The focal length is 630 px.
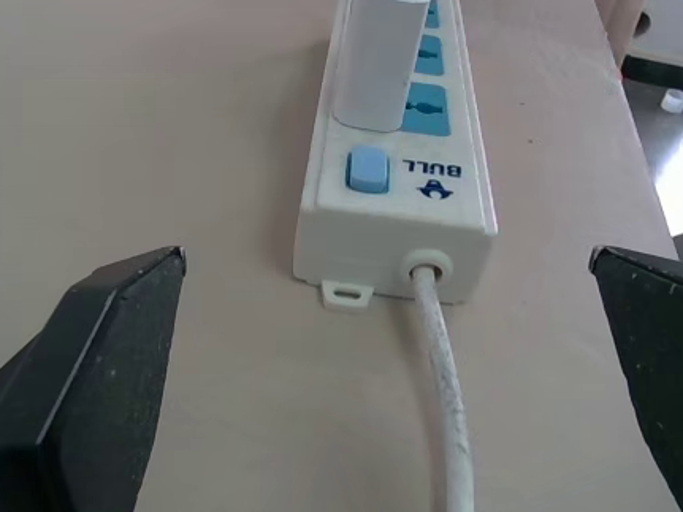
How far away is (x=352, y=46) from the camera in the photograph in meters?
0.182

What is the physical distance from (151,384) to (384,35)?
12.7 cm

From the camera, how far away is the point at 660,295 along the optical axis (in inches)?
3.35

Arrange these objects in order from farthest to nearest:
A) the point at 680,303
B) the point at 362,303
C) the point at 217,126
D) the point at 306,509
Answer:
the point at 217,126, the point at 362,303, the point at 306,509, the point at 680,303

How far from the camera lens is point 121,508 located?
7.5 cm

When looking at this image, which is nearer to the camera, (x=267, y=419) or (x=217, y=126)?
(x=267, y=419)

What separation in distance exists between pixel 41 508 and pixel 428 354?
0.467ft

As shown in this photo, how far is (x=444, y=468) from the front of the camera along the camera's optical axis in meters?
0.166

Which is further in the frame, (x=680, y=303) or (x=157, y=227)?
(x=157, y=227)

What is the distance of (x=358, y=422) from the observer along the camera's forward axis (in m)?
0.173

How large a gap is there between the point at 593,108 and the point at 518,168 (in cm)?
7.2

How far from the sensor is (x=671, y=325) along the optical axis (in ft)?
0.270

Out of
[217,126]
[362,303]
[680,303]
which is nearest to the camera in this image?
[680,303]

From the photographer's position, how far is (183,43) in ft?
0.992

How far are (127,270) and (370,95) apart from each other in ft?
0.404

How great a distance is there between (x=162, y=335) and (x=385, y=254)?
0.334ft

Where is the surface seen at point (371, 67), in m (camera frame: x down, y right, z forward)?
(-0.056, 0.009, 0.185)

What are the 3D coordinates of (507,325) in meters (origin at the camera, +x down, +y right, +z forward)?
(0.022, 0.054, 0.205)

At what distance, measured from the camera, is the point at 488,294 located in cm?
21.4

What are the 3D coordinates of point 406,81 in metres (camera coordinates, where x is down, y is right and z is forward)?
(-0.053, 0.020, 0.189)

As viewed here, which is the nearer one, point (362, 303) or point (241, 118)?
point (362, 303)

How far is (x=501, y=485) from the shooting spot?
16.6 cm
